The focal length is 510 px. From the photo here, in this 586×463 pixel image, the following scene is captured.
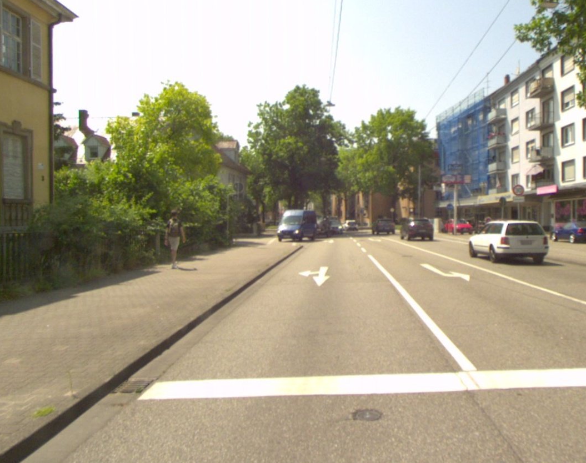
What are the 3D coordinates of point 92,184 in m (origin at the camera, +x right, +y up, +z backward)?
(-7.35, 1.77, -19.76)

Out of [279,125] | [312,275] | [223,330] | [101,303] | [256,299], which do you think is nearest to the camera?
[223,330]

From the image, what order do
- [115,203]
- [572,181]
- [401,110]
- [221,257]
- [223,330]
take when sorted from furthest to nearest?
1. [401,110]
2. [572,181]
3. [221,257]
4. [115,203]
5. [223,330]

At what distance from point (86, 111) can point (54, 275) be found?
45473mm

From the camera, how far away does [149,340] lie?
7261mm

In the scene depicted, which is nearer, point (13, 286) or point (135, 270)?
point (13, 286)

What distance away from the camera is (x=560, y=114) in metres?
39.4

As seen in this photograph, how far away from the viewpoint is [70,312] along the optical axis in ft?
32.4

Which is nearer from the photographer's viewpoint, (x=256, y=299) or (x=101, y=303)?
(x=101, y=303)

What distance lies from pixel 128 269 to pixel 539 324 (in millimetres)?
11683

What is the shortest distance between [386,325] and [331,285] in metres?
4.75

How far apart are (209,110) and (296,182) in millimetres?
18650

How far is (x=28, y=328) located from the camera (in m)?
8.27

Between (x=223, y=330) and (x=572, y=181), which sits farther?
(x=572, y=181)

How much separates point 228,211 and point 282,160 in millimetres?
24448

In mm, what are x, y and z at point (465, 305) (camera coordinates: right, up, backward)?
(3502, -1476, -9832)

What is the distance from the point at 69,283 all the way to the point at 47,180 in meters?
7.43

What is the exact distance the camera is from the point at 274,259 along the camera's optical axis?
835 inches

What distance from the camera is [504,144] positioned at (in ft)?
174

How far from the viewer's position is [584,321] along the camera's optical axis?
26.1ft

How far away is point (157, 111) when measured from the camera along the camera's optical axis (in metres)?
35.2

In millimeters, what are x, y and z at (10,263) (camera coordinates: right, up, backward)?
(-5833, -659, -11274)

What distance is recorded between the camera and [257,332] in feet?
25.8
